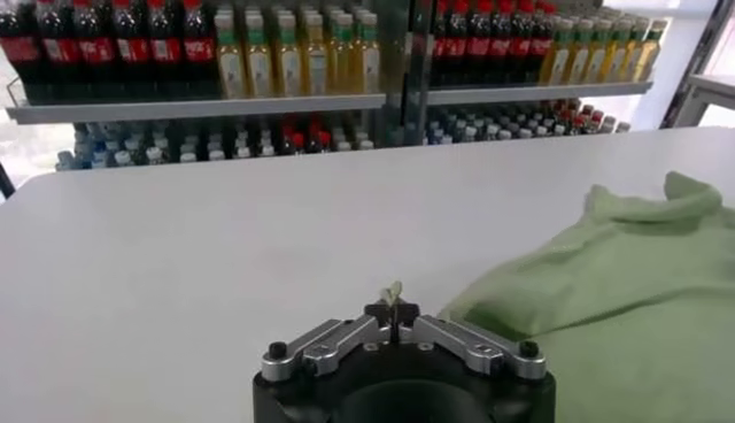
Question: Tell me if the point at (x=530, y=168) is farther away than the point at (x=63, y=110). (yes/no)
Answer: no

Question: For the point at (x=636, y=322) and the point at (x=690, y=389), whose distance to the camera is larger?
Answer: point at (x=636, y=322)

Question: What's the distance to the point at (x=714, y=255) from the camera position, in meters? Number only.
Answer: 0.382

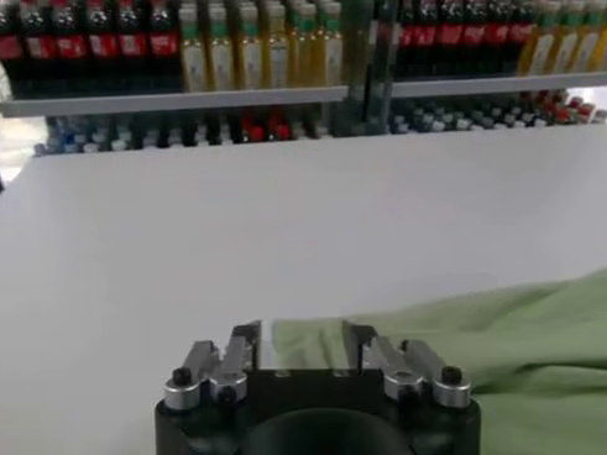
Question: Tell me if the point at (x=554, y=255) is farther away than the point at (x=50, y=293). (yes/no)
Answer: yes

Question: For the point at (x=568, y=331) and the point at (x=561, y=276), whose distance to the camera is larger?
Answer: point at (x=561, y=276)

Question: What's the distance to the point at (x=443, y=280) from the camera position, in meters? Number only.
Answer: 0.373

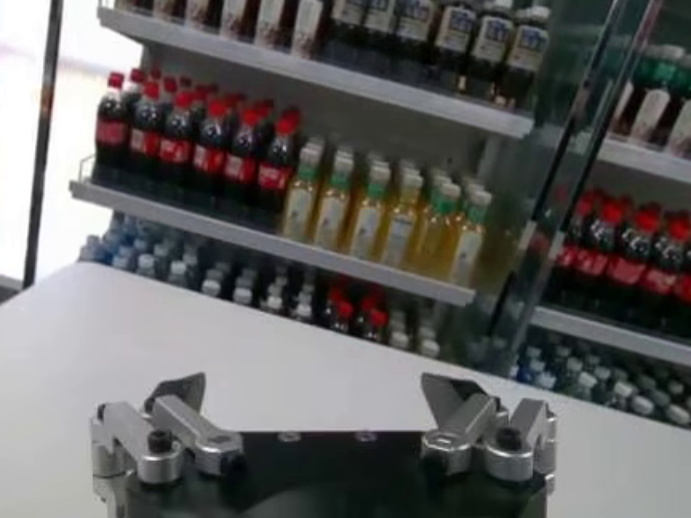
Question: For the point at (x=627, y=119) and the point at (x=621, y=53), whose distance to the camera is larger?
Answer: point at (x=627, y=119)

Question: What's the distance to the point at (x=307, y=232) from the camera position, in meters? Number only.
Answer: 1.115

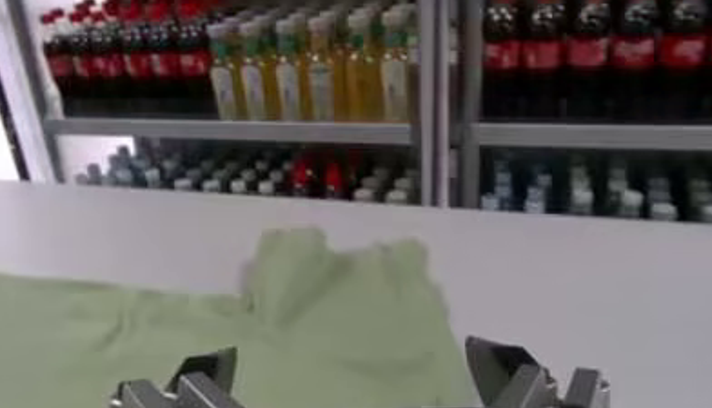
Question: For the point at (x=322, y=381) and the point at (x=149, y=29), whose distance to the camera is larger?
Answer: point at (x=149, y=29)

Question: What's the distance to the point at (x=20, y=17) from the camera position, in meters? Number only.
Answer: 2.064

